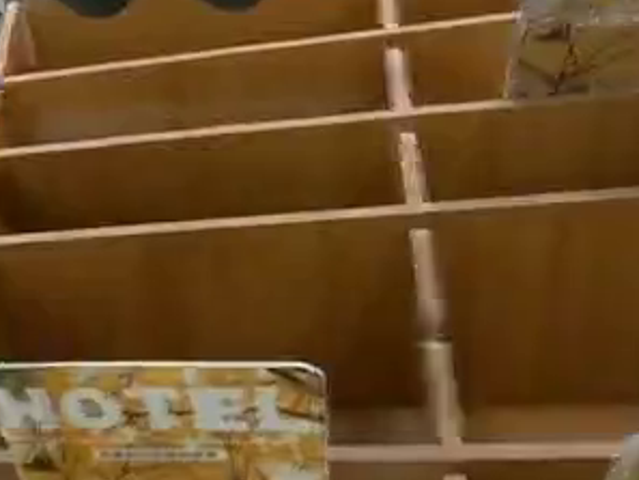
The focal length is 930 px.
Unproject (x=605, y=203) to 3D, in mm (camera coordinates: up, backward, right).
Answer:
(7, -189, 52)

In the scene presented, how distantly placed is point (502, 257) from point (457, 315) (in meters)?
0.02

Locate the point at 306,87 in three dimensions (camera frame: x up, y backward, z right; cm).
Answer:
(3.6, -22.2, -0.4)

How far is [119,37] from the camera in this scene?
24.3 centimetres

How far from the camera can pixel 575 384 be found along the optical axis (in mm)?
214

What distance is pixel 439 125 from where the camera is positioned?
0.668 ft

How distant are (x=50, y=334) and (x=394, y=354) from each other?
76 mm

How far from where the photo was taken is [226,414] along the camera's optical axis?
0.14 metres

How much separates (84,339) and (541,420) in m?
0.10

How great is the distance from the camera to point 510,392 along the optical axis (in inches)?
8.47

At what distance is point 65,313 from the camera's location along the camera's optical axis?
199 millimetres

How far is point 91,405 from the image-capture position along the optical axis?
0.475 ft

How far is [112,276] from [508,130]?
88 millimetres

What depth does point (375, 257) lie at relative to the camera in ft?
0.64

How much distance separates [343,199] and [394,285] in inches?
0.96

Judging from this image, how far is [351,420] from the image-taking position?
0.22 meters

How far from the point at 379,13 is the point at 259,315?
80 millimetres

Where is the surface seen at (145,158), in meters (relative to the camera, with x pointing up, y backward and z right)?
(0.018, -0.203, -0.039)
